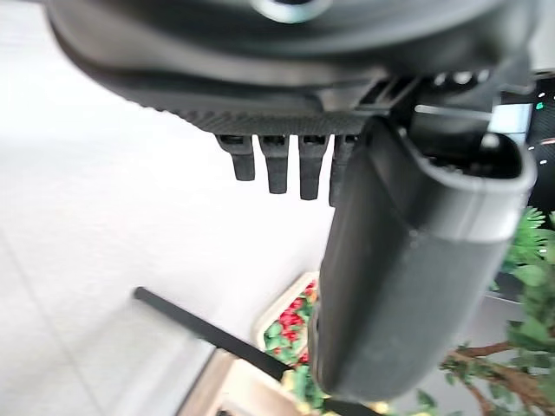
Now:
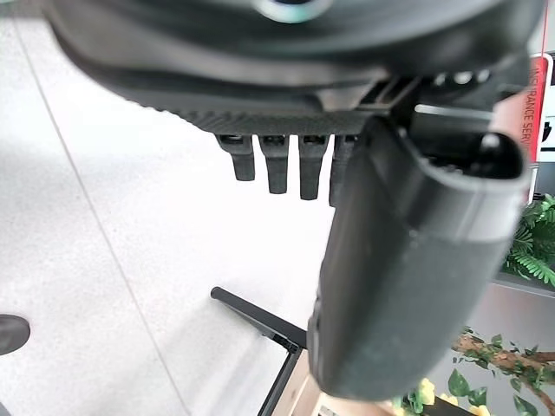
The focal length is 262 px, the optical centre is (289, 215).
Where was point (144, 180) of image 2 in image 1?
[49, 168]
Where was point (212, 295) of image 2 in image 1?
[136, 296]
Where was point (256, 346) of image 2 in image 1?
[189, 349]
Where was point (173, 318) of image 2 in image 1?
[86, 320]
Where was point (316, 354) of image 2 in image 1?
on the gripper
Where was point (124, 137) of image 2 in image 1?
[24, 120]
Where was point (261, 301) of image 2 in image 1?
[197, 301]
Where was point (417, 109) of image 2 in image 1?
on the gripper
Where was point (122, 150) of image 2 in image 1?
[22, 134]
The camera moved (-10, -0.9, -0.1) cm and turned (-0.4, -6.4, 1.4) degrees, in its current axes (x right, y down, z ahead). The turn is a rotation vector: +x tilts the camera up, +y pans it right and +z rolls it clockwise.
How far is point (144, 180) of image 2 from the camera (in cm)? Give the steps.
Same point in image 1: (49, 168)
Lens distortion: small
With the camera's turn undone = (49, 168) rotated by (0.4, 6.4, -1.4) degrees = (97, 175)
Shift in x = 97 - 144 = -47 px
Pixels from centre = 97 - 289 = -192 px
Depth = (focal length · move right - pixels from centre · move ahead) / shift = (262 · (-10) - (-192) · (-0.1)) / (-47) = (-2620 - 19.2) / (-47) = -2639.2 / (-47) = 56.2 cm
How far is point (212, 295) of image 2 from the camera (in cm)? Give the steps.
Same point in image 1: (136, 296)
Lens distortion: small
With the camera's turn undone = (136, 296) rotated by (0.4, 6.4, -1.4) degrees = (175, 293)
Shift in x = 175 - 212 = -37 px
Pixels from centre = 175 - 289 = -114 px
Depth = (focal length · move right - pixels from centre · move ahead) / shift = (262 · (-10) - (-114) · (-0.1)) / (-37) = (-2620 - 11.4) / (-37) = -2631.4 / (-37) = 71.1 cm
